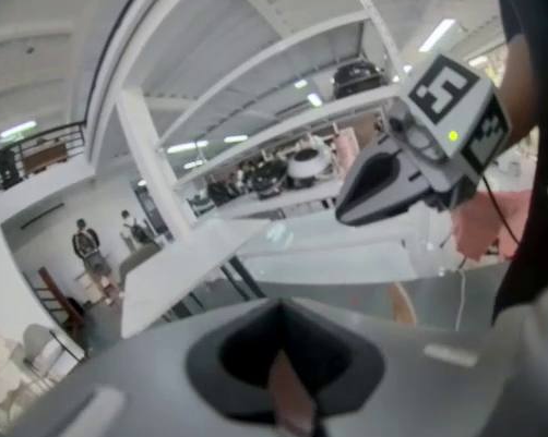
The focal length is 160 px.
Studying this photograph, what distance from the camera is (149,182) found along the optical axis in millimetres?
1389

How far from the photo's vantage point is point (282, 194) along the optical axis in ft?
3.81

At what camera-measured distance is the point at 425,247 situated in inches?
31.10

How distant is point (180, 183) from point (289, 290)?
135.6 cm

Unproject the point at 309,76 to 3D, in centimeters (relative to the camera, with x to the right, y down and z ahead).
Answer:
(28.0, -114.4, 105.3)

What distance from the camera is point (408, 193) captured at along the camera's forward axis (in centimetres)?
12.0

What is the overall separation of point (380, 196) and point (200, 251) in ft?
2.43

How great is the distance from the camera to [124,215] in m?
3.34

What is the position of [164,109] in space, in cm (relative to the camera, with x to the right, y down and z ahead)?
(-161.8, -160.1, 188.2)

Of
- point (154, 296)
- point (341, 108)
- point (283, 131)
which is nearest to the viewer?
point (154, 296)

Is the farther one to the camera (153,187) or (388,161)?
(153,187)

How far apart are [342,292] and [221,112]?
178.5 centimetres

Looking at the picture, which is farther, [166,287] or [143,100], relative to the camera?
[143,100]

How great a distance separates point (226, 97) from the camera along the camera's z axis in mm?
1006

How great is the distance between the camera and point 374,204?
14.5 cm

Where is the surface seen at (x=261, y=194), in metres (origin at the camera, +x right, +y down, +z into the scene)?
(-0.092, -0.175, 1.182)

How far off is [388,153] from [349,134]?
81.4 centimetres

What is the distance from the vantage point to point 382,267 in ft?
3.94

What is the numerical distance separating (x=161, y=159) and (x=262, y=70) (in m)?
1.25

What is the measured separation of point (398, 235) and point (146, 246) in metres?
1.71

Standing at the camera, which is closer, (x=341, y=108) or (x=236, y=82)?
(x=341, y=108)

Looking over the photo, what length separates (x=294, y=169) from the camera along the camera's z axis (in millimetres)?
1053

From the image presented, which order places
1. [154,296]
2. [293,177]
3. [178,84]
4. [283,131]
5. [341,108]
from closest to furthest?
[154,296] → [341,108] → [283,131] → [293,177] → [178,84]
